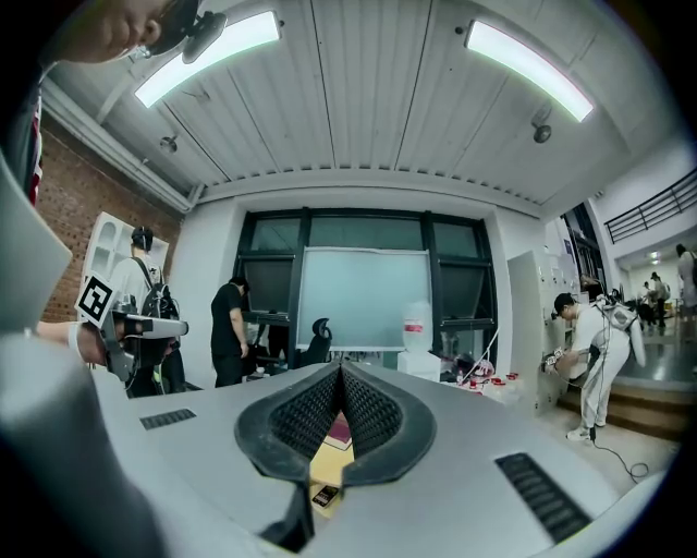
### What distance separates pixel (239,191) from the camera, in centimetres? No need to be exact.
186 centimetres

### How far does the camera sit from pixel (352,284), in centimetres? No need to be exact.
196 centimetres

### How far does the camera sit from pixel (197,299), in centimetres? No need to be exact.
165 centimetres

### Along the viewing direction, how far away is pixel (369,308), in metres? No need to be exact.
1.90 metres

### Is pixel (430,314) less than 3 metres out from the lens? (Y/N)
Y

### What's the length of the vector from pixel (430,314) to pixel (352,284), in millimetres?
948 millimetres

